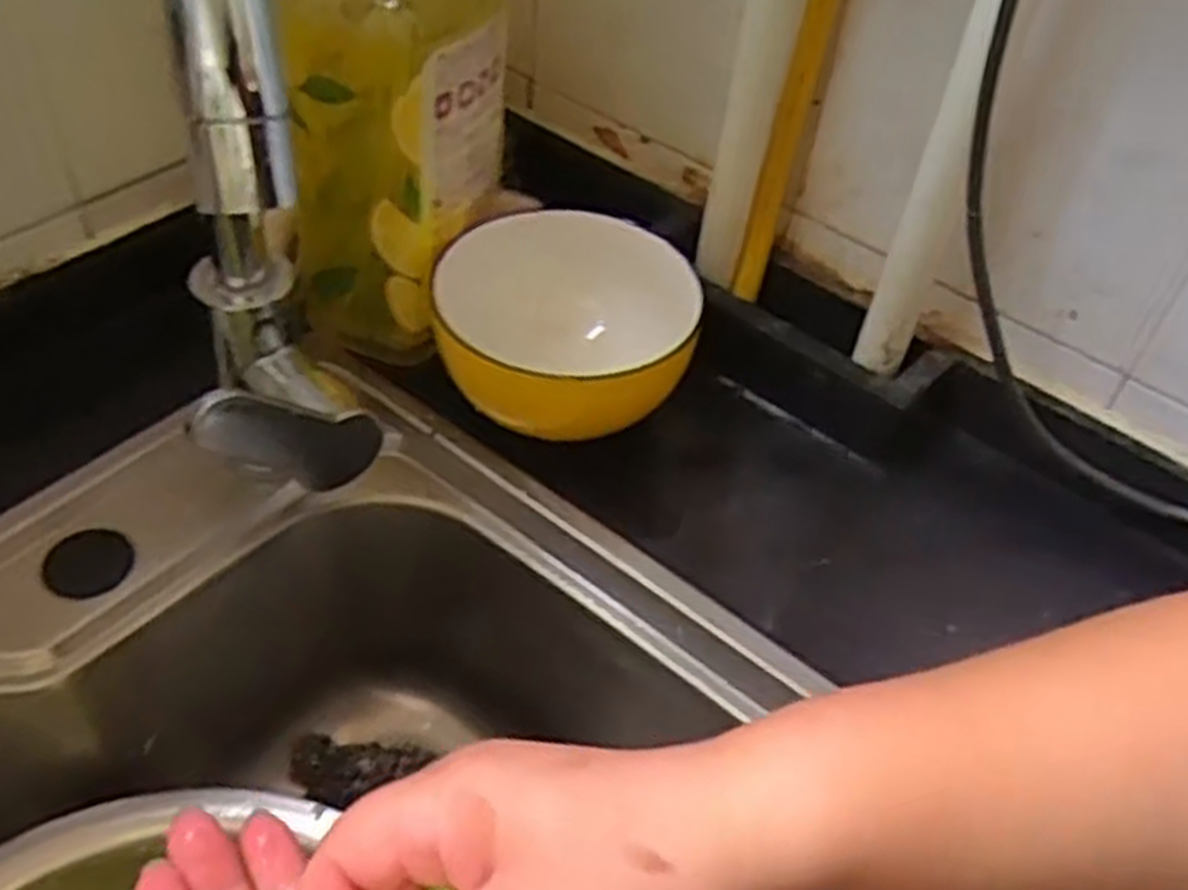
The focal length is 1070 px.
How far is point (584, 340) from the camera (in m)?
0.519
